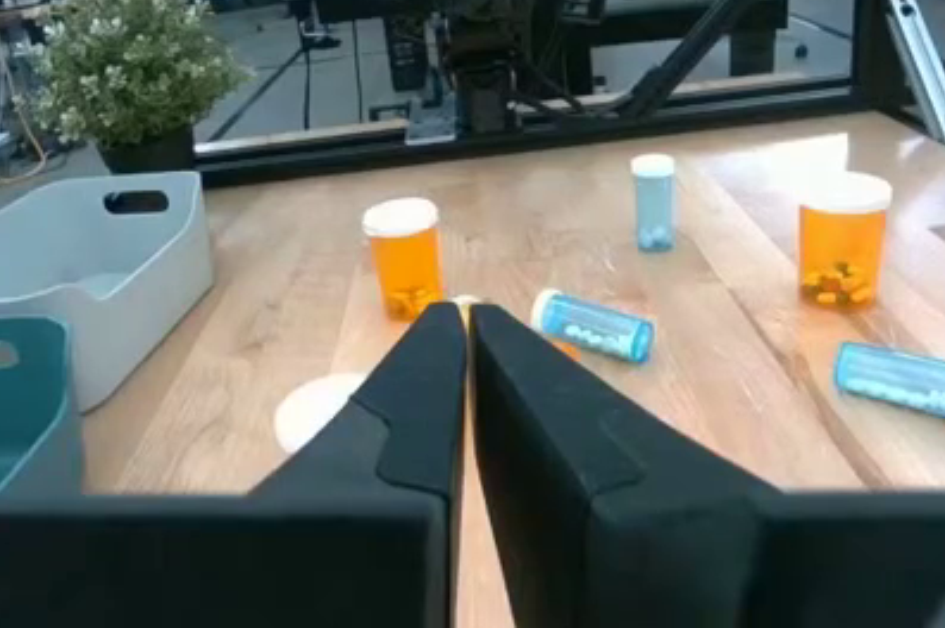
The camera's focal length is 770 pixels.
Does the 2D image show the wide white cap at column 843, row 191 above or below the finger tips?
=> above
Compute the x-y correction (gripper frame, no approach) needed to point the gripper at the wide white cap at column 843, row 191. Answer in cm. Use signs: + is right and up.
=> [22.3, -7.4]
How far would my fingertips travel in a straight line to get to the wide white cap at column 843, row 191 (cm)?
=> 37.0
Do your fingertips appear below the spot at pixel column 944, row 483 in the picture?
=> no
